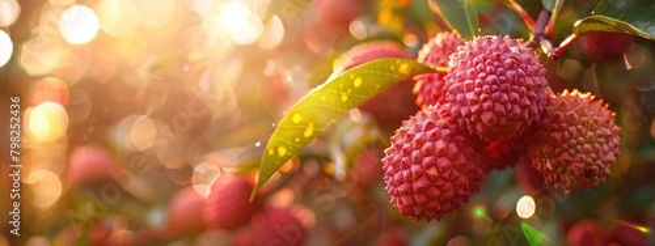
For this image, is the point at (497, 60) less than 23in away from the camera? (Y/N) Y.
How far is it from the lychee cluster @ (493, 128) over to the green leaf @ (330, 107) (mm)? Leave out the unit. 52
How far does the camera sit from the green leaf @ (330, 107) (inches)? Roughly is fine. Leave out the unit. 15
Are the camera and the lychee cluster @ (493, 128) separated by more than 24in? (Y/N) N.
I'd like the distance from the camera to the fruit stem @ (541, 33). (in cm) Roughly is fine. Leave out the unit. 40
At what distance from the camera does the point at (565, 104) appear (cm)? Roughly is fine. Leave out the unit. 38
